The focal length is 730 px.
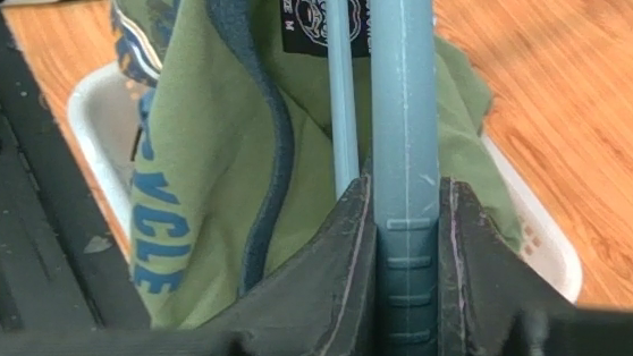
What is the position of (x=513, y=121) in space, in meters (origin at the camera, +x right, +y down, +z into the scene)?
(0.195, -0.056, 0.704)

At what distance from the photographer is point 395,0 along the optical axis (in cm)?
12.0

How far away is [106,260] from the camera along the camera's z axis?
639 mm

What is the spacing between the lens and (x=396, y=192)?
0.117 m

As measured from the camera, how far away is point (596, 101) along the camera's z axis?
71.8 cm

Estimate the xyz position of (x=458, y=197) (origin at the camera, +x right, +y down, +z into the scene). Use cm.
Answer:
(2.5, 0.3, 12.4)

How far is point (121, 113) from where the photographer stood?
60.0 cm

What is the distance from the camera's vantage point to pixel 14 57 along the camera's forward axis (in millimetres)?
713

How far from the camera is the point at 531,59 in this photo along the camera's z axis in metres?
0.737

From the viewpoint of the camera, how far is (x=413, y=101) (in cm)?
11.8

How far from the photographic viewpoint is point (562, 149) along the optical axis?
2.272ft

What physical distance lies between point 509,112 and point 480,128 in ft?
0.500

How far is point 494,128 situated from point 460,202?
599mm

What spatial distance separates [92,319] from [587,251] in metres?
0.422

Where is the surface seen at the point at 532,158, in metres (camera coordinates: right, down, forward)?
(0.209, -0.019, 0.687)

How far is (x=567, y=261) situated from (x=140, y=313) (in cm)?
34.0
